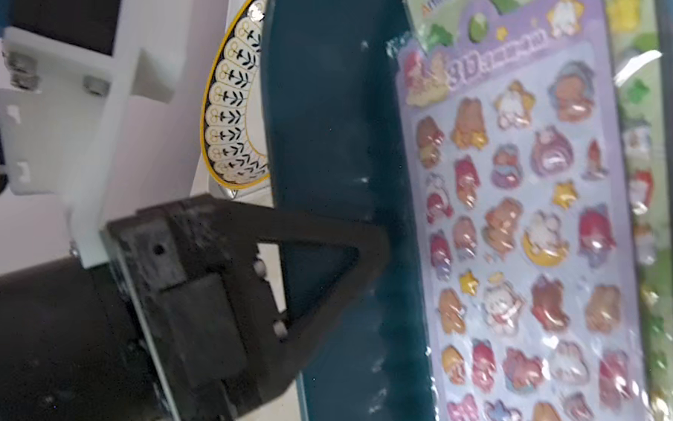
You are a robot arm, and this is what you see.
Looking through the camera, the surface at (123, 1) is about eighteen centimetres away.
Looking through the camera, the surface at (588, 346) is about fifteen centimetres away.
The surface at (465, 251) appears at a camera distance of twenty centimetres.
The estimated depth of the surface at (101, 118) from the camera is eighteen centimetres.
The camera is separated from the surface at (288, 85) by twenty-two centimetres.
